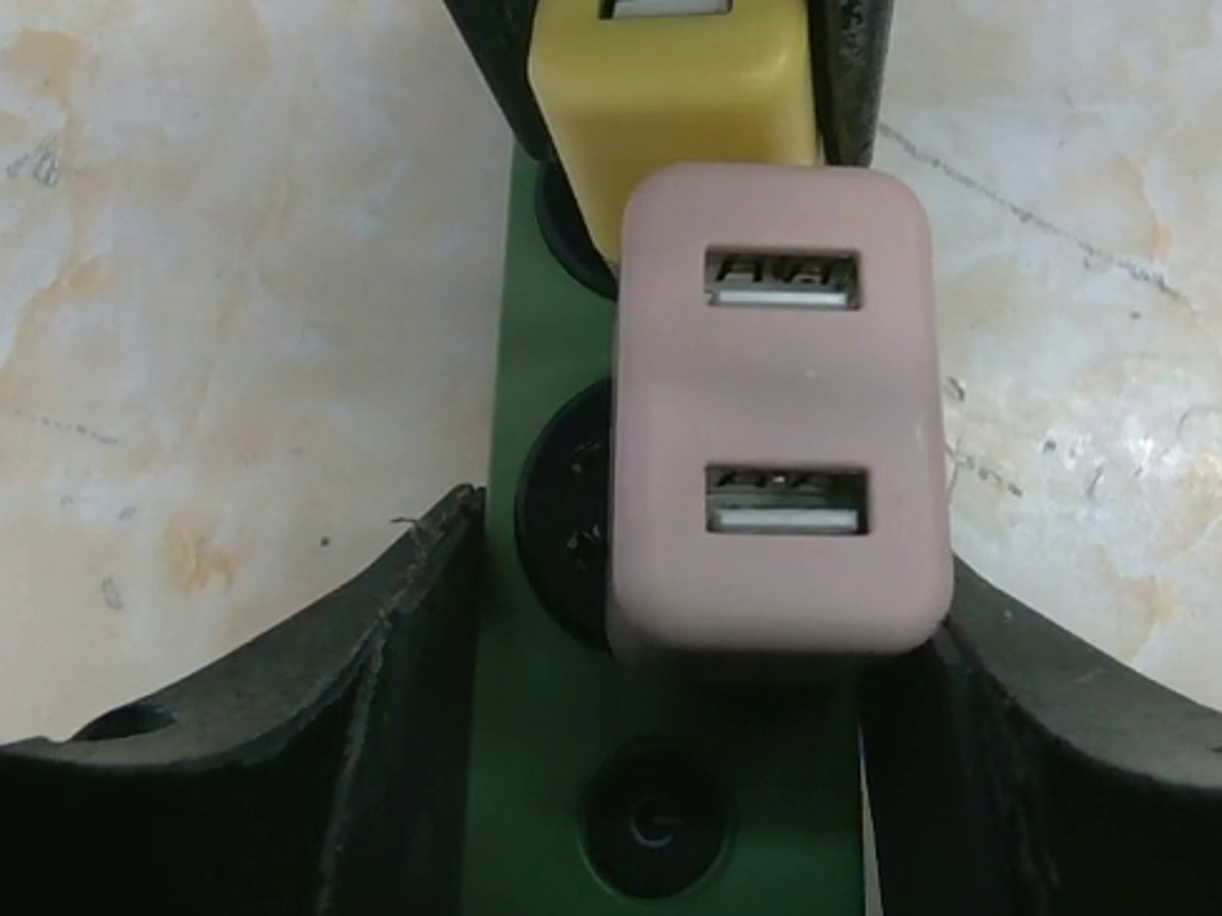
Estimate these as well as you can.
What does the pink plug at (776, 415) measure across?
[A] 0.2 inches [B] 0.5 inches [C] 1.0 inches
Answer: [C]
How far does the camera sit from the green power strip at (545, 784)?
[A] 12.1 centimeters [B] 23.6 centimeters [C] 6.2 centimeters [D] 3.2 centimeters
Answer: [A]
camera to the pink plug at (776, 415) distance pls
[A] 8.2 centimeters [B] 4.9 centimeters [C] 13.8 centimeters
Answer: [A]
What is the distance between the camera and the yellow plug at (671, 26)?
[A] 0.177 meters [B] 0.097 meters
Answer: [B]
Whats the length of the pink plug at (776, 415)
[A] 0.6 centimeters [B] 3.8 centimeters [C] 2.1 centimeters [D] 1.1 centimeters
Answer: [B]
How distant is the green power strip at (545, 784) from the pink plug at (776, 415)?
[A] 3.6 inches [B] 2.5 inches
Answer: [B]
